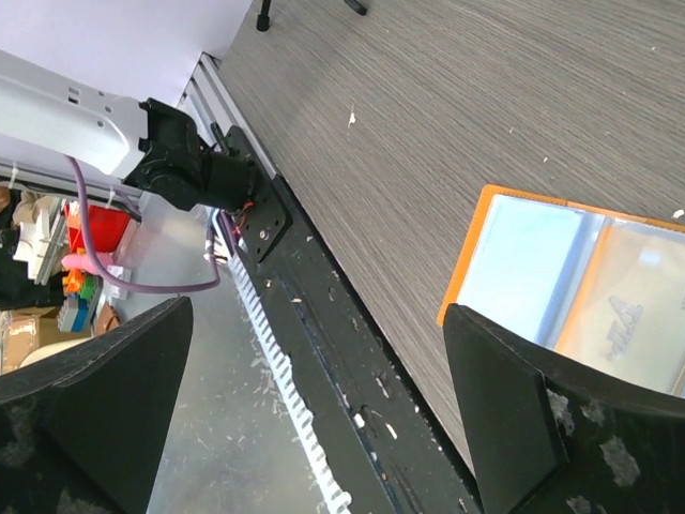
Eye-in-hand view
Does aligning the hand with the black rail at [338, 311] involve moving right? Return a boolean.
true
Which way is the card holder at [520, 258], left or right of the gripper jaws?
right
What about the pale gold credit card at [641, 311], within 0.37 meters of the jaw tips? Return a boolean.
true
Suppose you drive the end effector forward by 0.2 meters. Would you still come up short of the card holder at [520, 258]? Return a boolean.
false
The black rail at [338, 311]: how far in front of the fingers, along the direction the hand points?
about 0.145 meters
